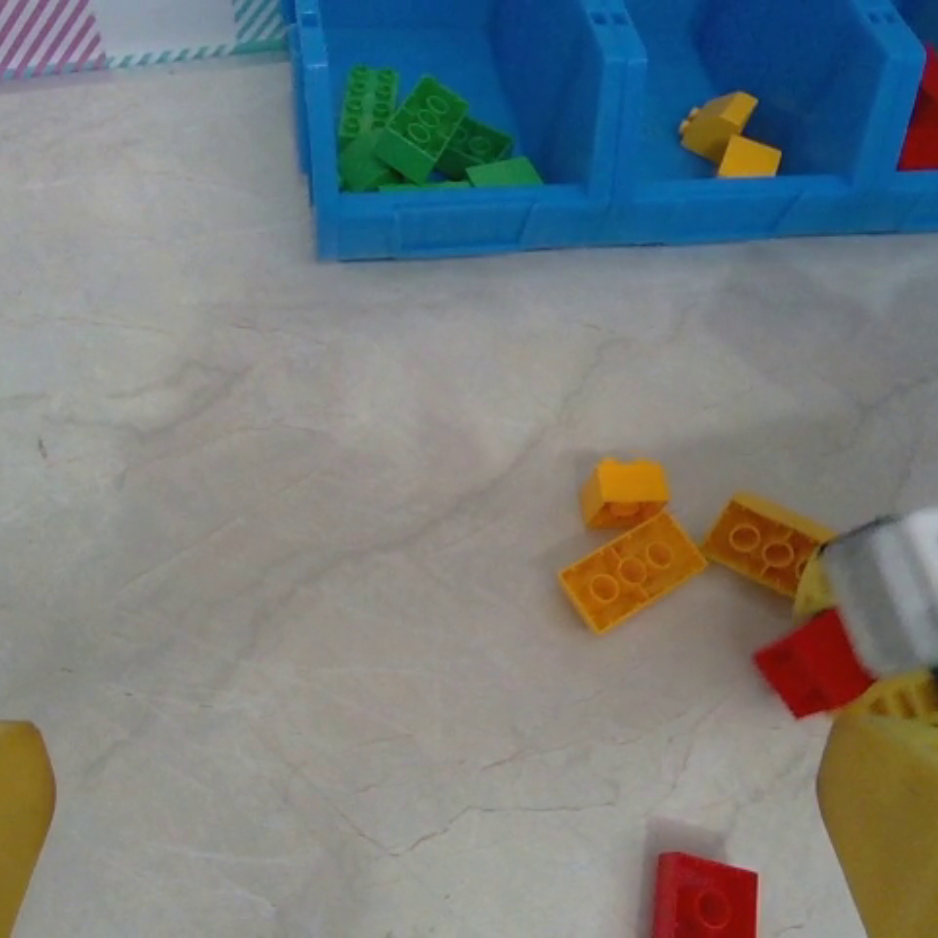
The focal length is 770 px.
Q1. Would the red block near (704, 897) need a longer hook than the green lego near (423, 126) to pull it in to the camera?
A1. no

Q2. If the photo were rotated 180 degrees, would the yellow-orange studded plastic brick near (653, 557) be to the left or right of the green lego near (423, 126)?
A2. left

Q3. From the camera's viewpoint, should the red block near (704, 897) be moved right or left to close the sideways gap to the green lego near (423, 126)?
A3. left

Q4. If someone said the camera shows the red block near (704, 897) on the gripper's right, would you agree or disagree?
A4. agree

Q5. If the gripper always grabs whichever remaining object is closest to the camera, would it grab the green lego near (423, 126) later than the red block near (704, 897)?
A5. yes

